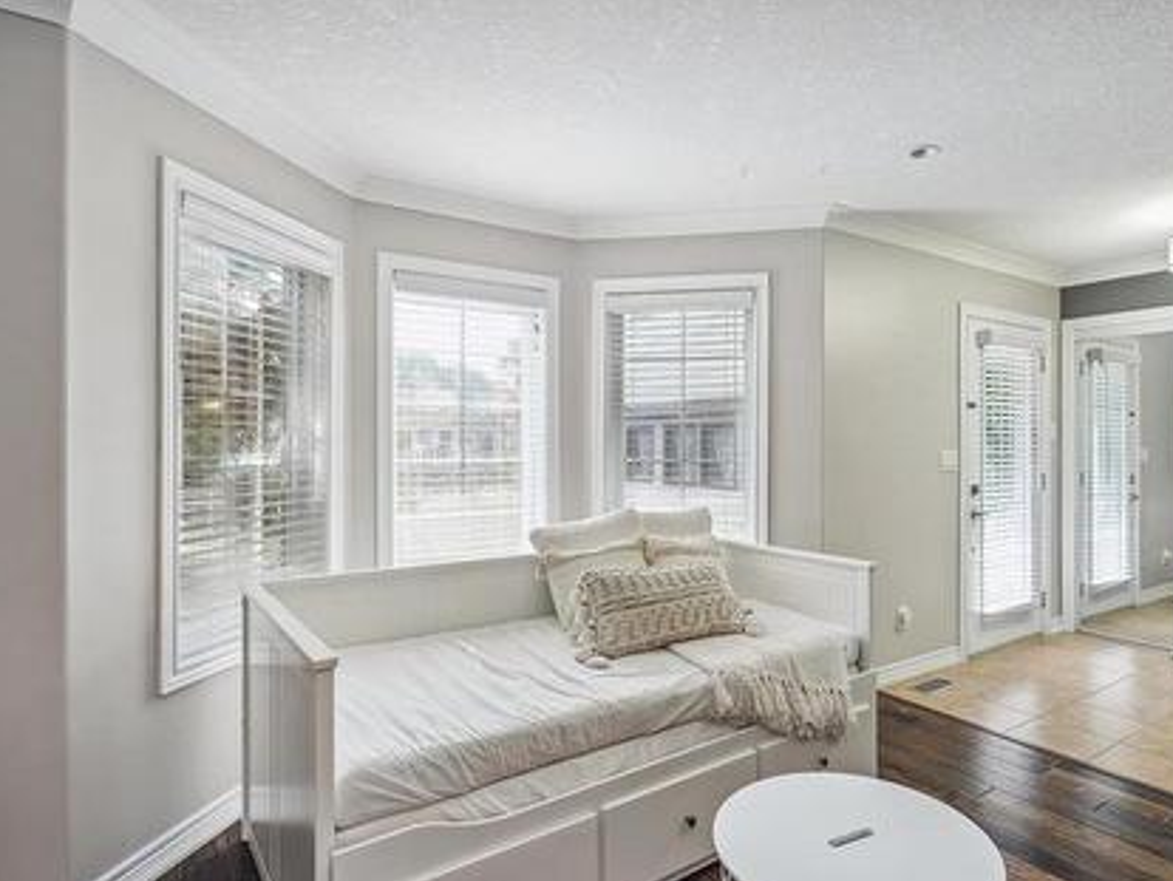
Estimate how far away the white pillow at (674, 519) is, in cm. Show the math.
Edges: (640, 523), (712, 520)
Real size ≈ 30.2 cm
Apparent size = sqrt((712 - 640)^2 + (523 - 520)^2) = 72 px
Focal length ≈ 690 px
Distance from the camera = focal length * real size / apparent size = 690 * 30.2 / 72 = 289.4 cm
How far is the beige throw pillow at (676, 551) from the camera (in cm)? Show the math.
Edges: (642, 549), (719, 549)
Real size ≈ 30.9 cm
Apparent size = 719 - 642 = 77 px
Distance from the camera = focal length * real size / apparent size = 690 * 30.9 / 77 = 276.9 cm
